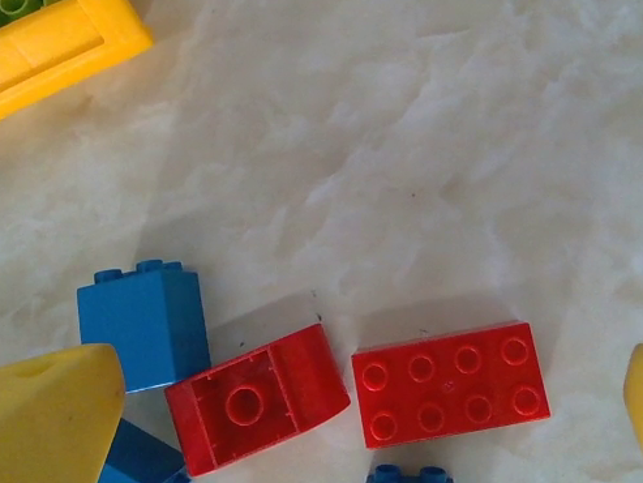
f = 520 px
What is the true length of the red eight-stud lego near 450,384, not its size in pixels? Answer in a sentence.
The overall length of the red eight-stud lego near 450,384 works out to 2.4 in.
The red eight-stud lego near 450,384: how wide? Answer in a sentence.
To grasp the red eight-stud lego near 450,384, the gripper must open about 1.2 in.
what is distance of the red curved lego near 256,398 to the camera
Answer in a sentence.
Relative to the camera, the red curved lego near 256,398 sits at a depth of 7.0 in.
The red eight-stud lego near 450,384 — depth? Answer in a sentence.
The range from the camera to the red eight-stud lego near 450,384 is 6.8 in.
Find the distance between the blue lego near 144,320 and the red eight-stud lego near 450,384. Answer in a sentence.
The Euclidean distance from the blue lego near 144,320 to the red eight-stud lego near 450,384 measures 4.2 in.
